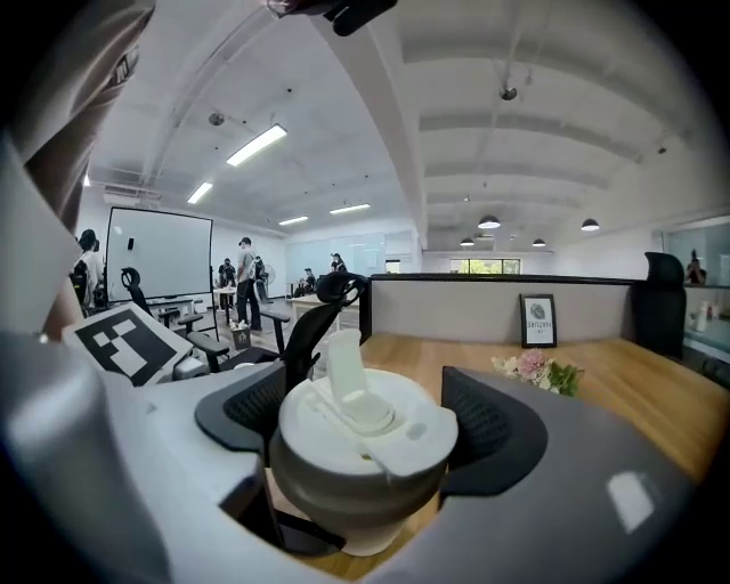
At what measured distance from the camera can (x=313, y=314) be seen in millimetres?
602

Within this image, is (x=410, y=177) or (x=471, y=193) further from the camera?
(x=471, y=193)

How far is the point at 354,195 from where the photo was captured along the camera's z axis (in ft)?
16.825

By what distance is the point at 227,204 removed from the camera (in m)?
4.514

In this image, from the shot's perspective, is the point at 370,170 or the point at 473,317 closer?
the point at 473,317

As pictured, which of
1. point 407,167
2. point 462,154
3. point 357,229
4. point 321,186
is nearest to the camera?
point 407,167

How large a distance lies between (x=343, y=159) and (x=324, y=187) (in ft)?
4.518

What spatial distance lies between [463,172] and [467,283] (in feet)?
15.485

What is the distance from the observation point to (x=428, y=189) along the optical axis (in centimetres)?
452.8

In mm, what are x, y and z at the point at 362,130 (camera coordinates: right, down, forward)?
(-58, -3033, 2633)

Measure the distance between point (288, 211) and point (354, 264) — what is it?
10.519ft

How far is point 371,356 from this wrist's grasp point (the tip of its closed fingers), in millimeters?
466

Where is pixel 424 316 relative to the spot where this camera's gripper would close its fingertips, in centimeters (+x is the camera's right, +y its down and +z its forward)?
(25.4, 6.3, 58.3)

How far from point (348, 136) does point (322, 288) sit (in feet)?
12.136

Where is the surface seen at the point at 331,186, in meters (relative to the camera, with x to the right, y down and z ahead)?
(-0.996, -3.012, 4.617)

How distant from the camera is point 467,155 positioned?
301.0 cm

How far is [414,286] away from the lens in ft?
2.310

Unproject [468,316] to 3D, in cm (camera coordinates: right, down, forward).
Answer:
(40.9, 11.1, 62.3)

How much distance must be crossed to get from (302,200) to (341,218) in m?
1.518

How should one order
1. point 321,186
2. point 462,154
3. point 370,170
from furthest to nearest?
point 321,186 → point 370,170 → point 462,154

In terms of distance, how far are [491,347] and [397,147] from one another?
173.6 cm

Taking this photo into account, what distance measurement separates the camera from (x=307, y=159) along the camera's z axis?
3355mm

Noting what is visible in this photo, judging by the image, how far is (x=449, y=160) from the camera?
3.273m

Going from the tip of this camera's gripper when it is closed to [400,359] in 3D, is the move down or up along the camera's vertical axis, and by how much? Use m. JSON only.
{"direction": "down", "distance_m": 0.169}

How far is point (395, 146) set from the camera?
52.12 inches

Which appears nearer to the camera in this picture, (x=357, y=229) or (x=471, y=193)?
(x=471, y=193)

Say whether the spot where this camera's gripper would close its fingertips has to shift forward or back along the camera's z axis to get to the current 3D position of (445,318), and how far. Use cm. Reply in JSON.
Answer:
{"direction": "forward", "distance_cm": 55.2}
